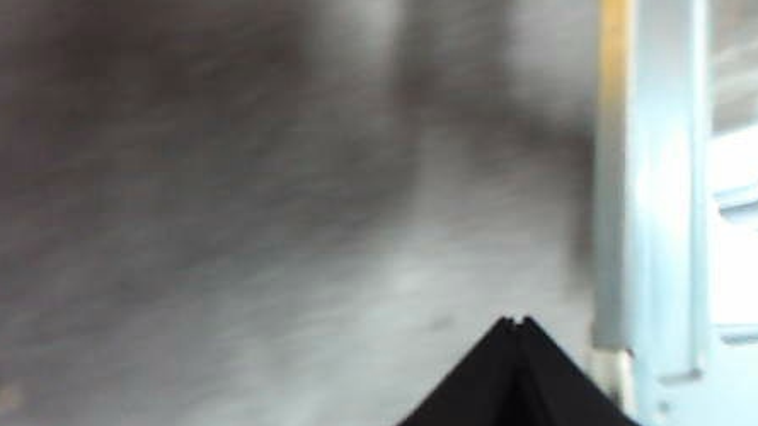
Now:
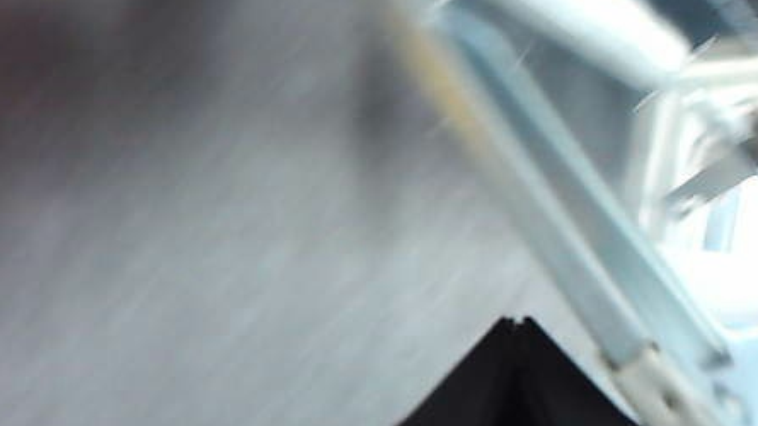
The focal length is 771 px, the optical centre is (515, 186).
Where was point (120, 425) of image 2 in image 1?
[402, 250]
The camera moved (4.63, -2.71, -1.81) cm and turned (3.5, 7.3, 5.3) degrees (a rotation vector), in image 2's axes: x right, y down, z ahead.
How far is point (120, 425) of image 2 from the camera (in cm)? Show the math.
Match in image 1: (402, 250)
Lens distortion: small
Without the rotation = (402, 250) rotated by (-3.5, -7.3, -5.3) degrees = (307, 315)
Shift in x = 307 - 120 = 187 px
Pixels from centre = 307 - 515 = -208 px
Depth = (focal length * move right - pixels from centre * move ahead) / shift = (771 * 4.63 - (-208) * (-1.81)) / 187 = (3569.73 - 376.48) / 187 = 3193.25 / 187 = 17.1 cm
